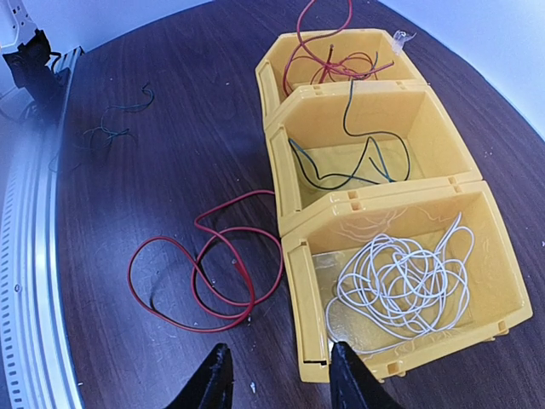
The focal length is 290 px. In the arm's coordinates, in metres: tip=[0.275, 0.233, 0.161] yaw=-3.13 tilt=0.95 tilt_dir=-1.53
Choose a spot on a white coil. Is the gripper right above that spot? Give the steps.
White coil: at (392, 293)
Where the gripper would land: (290, 357)
Gap right in the picture ~ 0.094 m
Gap up in the picture ~ 0.049 m
Picture right, in the arm's axes = (cos(yaw), sin(yaw)) = (cos(-3.13), sin(-3.13)) = (-1.000, -0.012)
Picture up, in the arm's axes = (-sin(yaw), cos(yaw)) = (0.012, -1.000)
Move = gap right * picture right + gap up * picture up = 0.094 * (-1.000, -0.012) + 0.049 * (0.012, -1.000) = (-0.093, -0.050) m
New position = tip + move = (0.275, 0.233) + (-0.093, -0.050) = (0.182, 0.183) m
Distance to move = sqrt((-0.093)**2 + (-0.050)**2) = 0.106 m
Lined up (within 0.02 m)? 0.106 >= 0.02, so no
